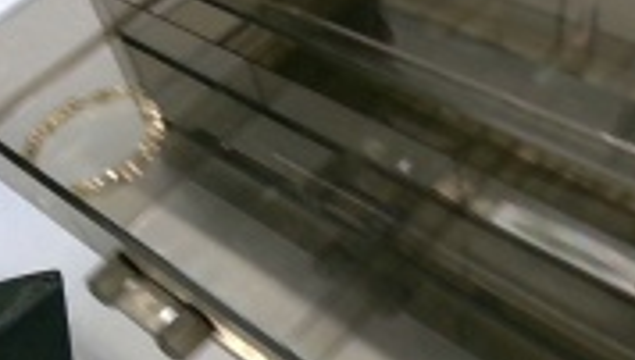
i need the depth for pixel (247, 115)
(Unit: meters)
0.251 meters
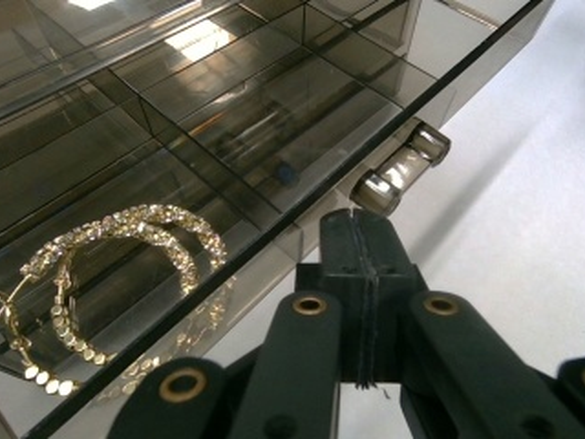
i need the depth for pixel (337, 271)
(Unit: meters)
0.080 meters
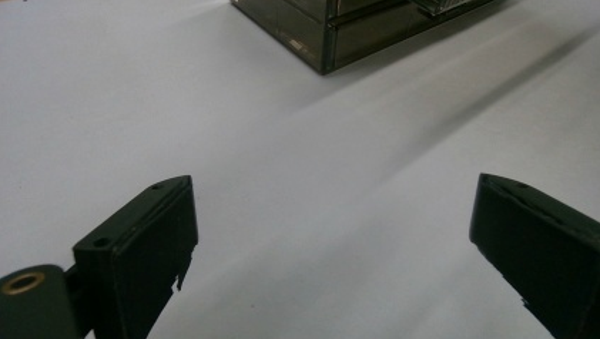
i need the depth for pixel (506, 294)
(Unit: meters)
0.126 meters
